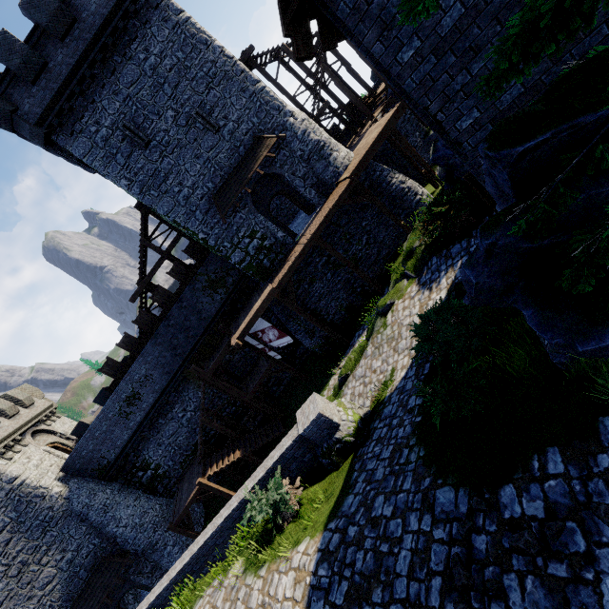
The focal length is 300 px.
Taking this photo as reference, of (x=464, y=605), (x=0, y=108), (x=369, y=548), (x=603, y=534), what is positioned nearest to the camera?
(x=603, y=534)

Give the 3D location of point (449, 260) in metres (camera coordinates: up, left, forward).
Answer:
(1.60, -5.25, 11.01)

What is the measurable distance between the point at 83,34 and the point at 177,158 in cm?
670

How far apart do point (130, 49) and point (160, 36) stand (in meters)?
1.73

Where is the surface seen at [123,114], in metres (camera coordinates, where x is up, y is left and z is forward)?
(10.38, 9.92, 16.66)

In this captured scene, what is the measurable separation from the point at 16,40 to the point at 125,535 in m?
27.7

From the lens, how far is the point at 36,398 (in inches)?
1024

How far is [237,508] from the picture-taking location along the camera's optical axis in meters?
10.2

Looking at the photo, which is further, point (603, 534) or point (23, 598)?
point (23, 598)

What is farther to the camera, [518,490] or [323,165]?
[323,165]

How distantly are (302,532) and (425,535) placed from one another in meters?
3.60

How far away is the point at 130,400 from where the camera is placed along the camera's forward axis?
2075 centimetres

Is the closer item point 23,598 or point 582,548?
point 582,548

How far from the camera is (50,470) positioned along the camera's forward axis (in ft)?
64.7

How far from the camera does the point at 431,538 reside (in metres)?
4.82

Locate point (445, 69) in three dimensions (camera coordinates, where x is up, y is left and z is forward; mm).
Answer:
(3737, -2251, 4852)

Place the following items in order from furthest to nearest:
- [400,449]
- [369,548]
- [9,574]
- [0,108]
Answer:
[9,574]
[0,108]
[400,449]
[369,548]

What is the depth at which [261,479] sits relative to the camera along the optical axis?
9875 millimetres

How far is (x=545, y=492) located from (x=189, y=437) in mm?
23303

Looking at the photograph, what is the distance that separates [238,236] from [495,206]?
14723 millimetres

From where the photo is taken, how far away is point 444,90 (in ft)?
16.5

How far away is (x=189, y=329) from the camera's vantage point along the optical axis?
21.3 metres

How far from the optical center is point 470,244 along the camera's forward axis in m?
10.3
